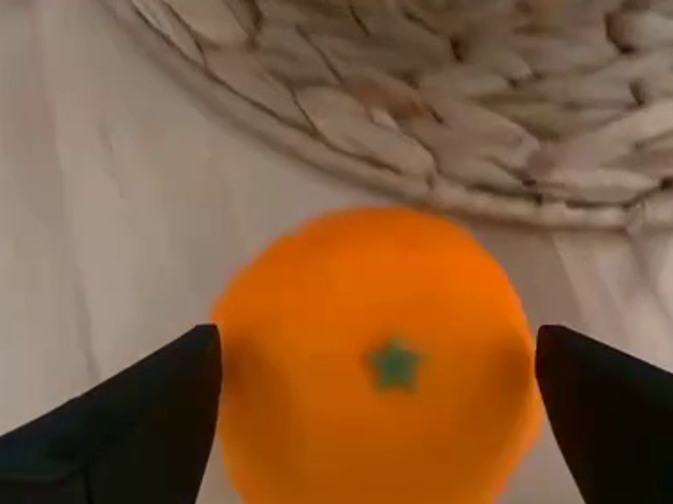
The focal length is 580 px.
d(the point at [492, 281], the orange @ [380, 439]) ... 0.036 m
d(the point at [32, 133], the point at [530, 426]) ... 0.156 m
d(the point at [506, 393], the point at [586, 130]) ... 0.099 m
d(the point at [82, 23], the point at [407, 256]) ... 0.139 m
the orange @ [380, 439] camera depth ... 0.100 m
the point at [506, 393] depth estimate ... 0.104 m
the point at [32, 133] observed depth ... 0.170 m
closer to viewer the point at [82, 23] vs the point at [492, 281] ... The point at [492, 281]
